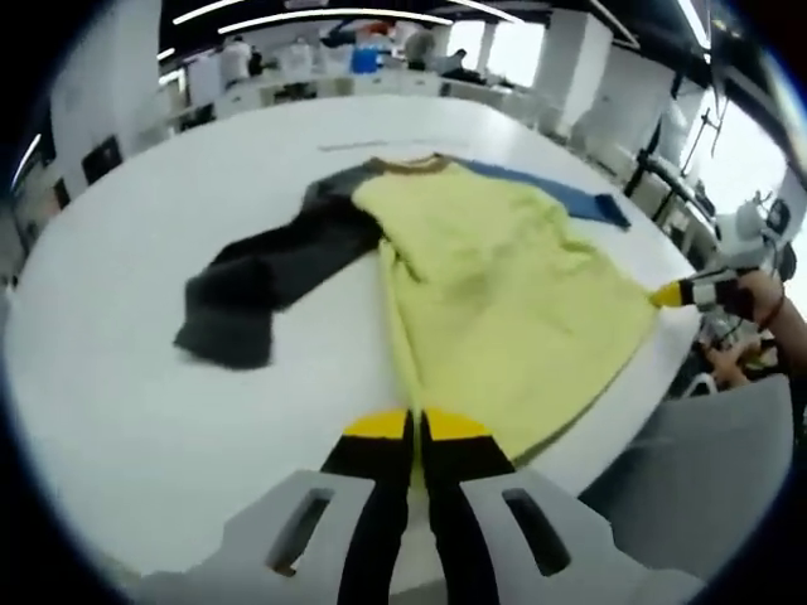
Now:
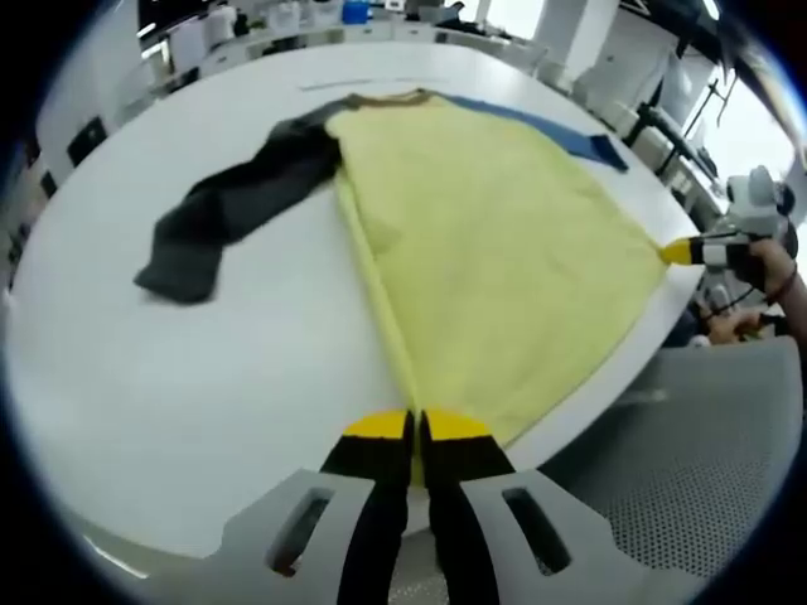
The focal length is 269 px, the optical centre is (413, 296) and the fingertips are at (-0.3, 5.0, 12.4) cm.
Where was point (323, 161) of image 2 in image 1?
[355, 228]
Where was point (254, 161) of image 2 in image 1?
[291, 227]
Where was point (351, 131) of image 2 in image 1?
[378, 198]
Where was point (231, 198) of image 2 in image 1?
[273, 264]
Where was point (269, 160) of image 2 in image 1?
[305, 226]
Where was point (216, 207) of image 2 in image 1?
[260, 273]
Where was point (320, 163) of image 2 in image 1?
[353, 229]
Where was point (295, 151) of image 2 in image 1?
[330, 220]
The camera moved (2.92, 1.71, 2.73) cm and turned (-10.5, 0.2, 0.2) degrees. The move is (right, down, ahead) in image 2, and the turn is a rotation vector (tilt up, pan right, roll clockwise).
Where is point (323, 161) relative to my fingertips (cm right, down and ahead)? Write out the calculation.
Same point in image 1: (355, 228)
Lens distortion: too large to triangulate
Depth by eye ≈ 21.8 cm
Right of the camera ≈ -8.4 cm
Down from the camera ≈ -12.5 cm
From the fingertips = (right, down, depth) - fingertips = (-8.4, -12.5, 21.8) - (-0.3, 5.0, 12.4) = (-8.1, -17.5, 9.4) cm
Between the fingers? no
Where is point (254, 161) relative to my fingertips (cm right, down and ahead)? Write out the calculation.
Same point in image 1: (291, 227)
Lens distortion: too large to triangulate
Depth by eye ≈ 20.3 cm
Right of the camera ≈ -15.4 cm
Down from the camera ≈ -13.0 cm
From the fingertips = (right, down, depth) - fingertips = (-15.4, -13.0, 20.3) - (-0.3, 5.0, 12.4) = (-15.1, -18.0, 7.9) cm
Between the fingers? no
